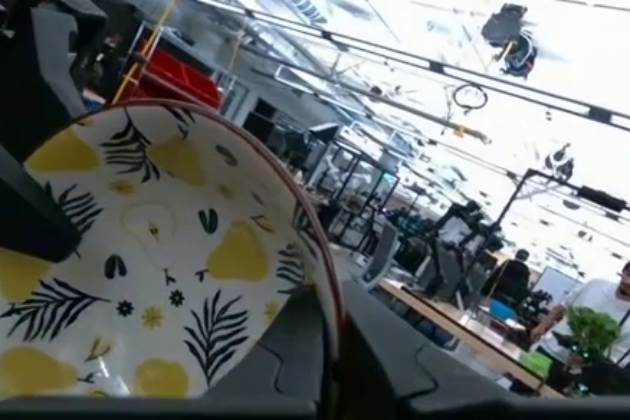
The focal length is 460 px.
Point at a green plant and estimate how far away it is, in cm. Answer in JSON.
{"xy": [594, 327], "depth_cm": 223.4}
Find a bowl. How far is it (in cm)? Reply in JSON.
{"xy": [134, 320], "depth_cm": 14.4}
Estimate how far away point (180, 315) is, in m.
0.141
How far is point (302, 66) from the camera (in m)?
4.886
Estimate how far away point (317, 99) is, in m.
4.947
